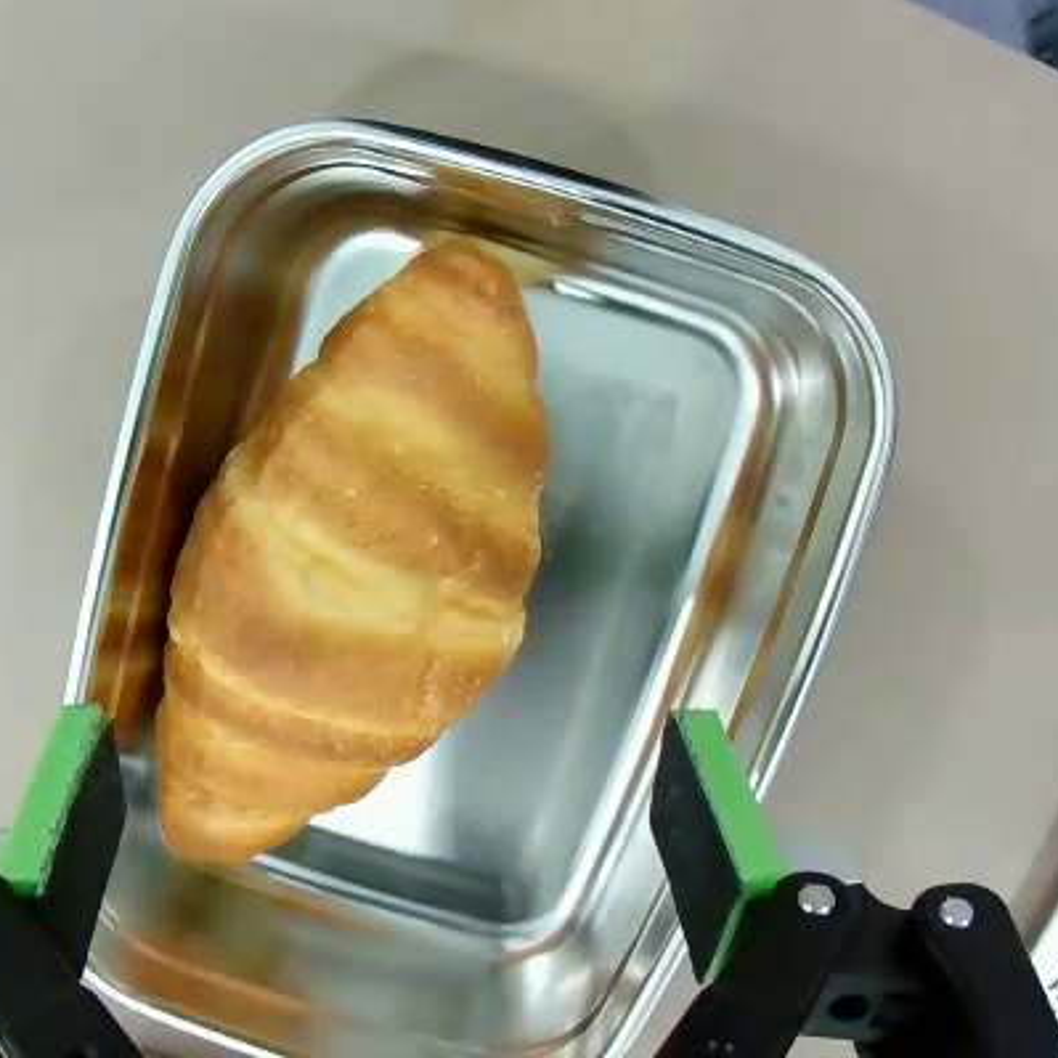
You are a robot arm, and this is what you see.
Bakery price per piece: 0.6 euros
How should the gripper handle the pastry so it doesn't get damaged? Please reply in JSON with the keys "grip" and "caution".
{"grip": "hold it gently across its narrower width, near the middle", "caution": "use light pressure so it isn't crushed"}
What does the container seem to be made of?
Shiny metal, likely stainless steel
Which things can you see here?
A croissant, a metal container, gripper fingers, a beige surface
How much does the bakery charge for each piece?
0.6 euros
Roughly how far is the rectangular steel pan @ [746, 584] from the golden ridged croissant @ [356, 542] in the actual scene? No need to be exact.
Roughly 0.08 m in a straight line.
Does the golden ridged croissant @ [356, 542] fit in 0.086 m of space side to side? Write 1 for yes and 0 for no.
1
Say the depth of the golden ridged croissant @ [356, 542]. No need to be exact.
About 0.17 m from the camera.
